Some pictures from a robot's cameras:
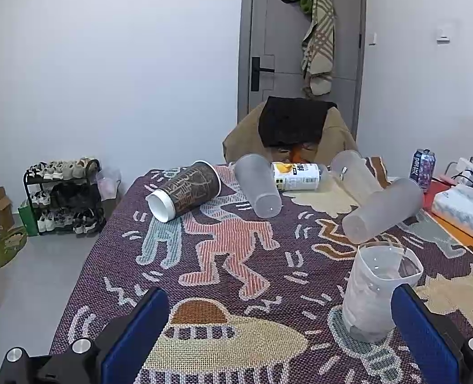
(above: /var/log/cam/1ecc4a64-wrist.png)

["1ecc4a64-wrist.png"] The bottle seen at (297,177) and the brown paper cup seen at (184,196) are 25.6 centimetres apart.
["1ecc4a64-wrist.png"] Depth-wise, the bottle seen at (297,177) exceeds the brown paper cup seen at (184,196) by 9.4 centimetres.
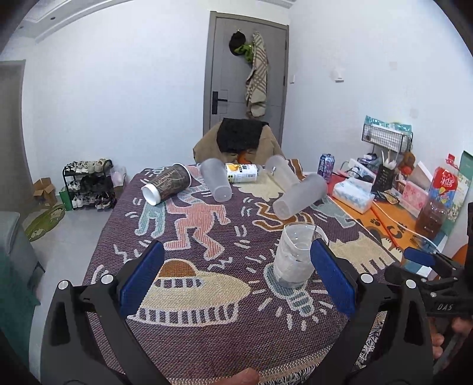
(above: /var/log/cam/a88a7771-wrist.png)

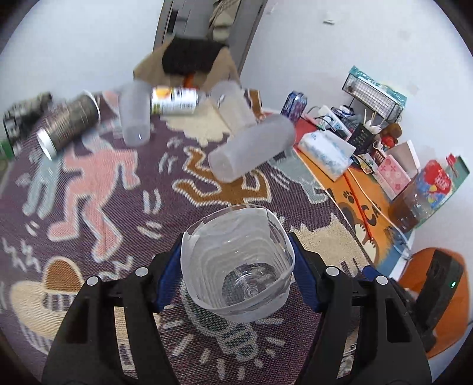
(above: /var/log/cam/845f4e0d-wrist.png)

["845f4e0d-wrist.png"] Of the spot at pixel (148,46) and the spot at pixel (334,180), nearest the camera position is the spot at pixel (334,180).
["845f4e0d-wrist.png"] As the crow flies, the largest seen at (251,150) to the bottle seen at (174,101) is 22.5 centimetres.
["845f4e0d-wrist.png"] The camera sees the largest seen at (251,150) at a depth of 29.5 centimetres.
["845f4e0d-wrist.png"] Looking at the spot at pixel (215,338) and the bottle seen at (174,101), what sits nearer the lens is the spot at pixel (215,338).
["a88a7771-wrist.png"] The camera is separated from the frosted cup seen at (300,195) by 46.4 centimetres.
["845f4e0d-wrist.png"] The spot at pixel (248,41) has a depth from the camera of 133.4 centimetres.
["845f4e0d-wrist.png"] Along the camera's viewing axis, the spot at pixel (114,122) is 32.5 centimetres out.
